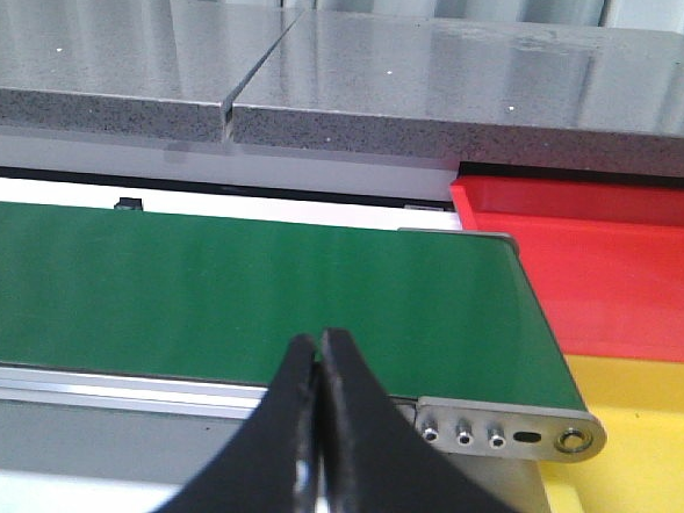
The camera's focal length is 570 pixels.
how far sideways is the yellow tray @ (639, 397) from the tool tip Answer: Something like 7.4 inches to the right.
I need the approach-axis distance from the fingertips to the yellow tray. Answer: 7.3 inches along the approach axis.
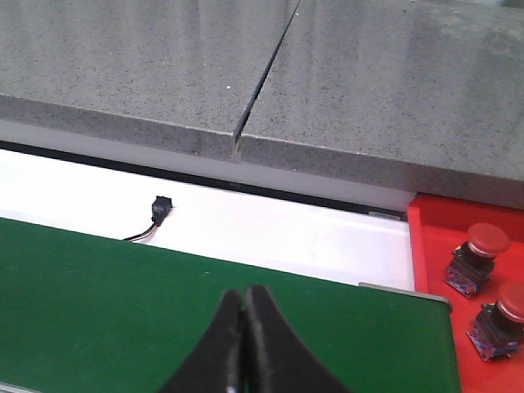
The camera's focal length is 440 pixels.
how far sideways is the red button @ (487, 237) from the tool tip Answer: Something like 9.1 inches to the right.
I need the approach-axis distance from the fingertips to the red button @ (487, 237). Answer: 11.4 inches along the approach axis.
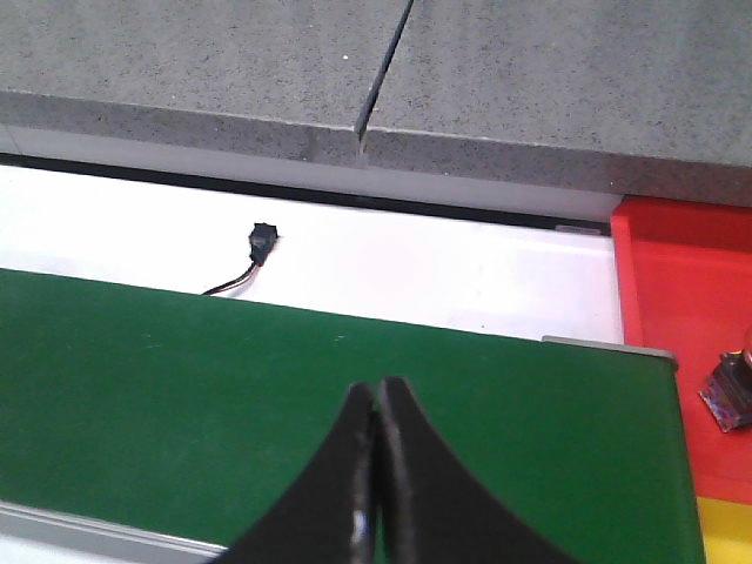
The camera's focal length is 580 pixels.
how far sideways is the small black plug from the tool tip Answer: Something like 4.0 inches to the left.
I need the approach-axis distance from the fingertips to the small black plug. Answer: 15.2 inches along the approach axis.
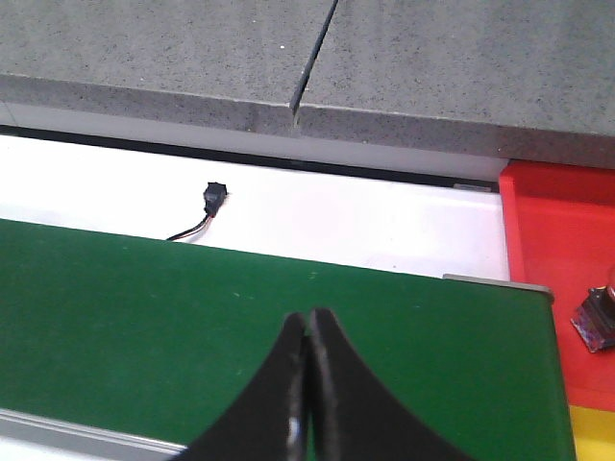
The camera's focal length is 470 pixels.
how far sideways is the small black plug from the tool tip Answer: Something like 4.0 inches to the left.
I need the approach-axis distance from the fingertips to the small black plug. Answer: 15.0 inches along the approach axis.
